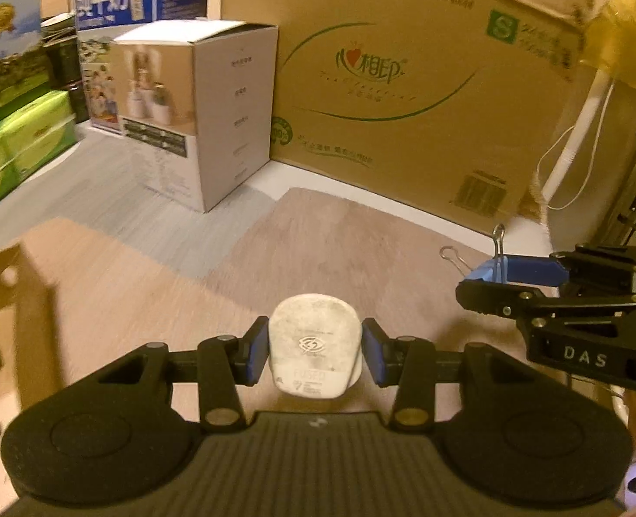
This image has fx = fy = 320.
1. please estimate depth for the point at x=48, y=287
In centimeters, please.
It's about 23.2 cm away.
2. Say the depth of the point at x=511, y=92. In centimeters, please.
24.1 cm from the camera.
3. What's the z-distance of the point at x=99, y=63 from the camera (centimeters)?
Roughly 33.6 cm from the viewpoint.
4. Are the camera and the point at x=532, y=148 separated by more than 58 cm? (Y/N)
N
